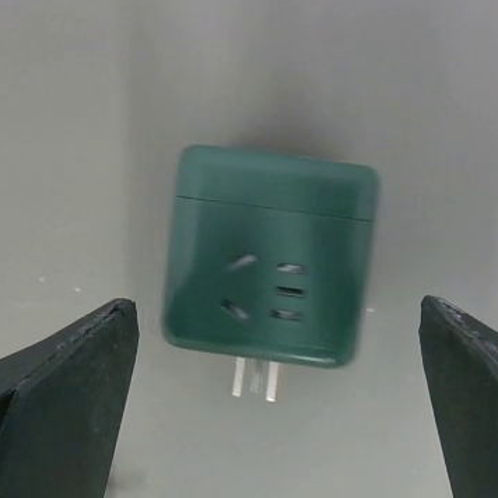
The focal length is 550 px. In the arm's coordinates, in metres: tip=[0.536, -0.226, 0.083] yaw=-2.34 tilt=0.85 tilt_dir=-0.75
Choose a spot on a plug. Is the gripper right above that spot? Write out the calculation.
Plug: at (270, 237)
Spot straight below the gripper: (277, 307)
Offset right in the image ≈ -0.001 m
Offset up in the image ≈ 0.020 m
Image right, in the arm's axes = (cos(yaw), sin(yaw)) = (cos(-2.34), sin(-2.34)) = (-0.696, -0.718)
Image up, in the arm's axes = (-sin(yaw), cos(yaw)) = (0.718, -0.696)
Move = offset right × image right + offset up × image up = -0.001 × (-0.696, -0.718) + 0.020 × (0.718, -0.696) = (0.015, -0.013) m
Target = tip + move = (0.536, -0.226) + (0.015, -0.013) = (0.551, -0.239) m
Length of the move = √(0.015² + (-0.013)²) = 0.01985 m
Lined up (within 0.02 m)? 0.01985 < 0.02, so yes
